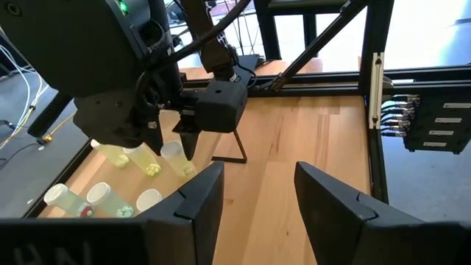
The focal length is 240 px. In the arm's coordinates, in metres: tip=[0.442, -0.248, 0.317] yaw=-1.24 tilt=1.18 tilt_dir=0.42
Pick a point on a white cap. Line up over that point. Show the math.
White cap: pixel (100, 191)
Spot straight below the gripper: below the picture
Gap right in the picture ≈ -0.201 m
Gap up in the picture ≈ 0.093 m
Picture right, in the arm's axes = (cos(yaw), sin(yaw)) = (cos(-1.24), sin(-1.24)) = (0.325, -0.946)
Picture up, in the arm's axes = (-sin(yaw), cos(yaw)) = (0.946, 0.325)
Move = gap right * picture right + gap up * picture up = -0.201 * (0.325, -0.946) + 0.093 * (0.946, 0.325) = (0.023, 0.220) m
Target = tip + move = (0.442, -0.248) + (0.023, 0.220) = (0.465, -0.028) m
Distance to move = sqrt(0.023^2 + 0.220^2) = 0.221 m
Lined up already (within 0.02 m)? 0.221 >= 0.02, so no
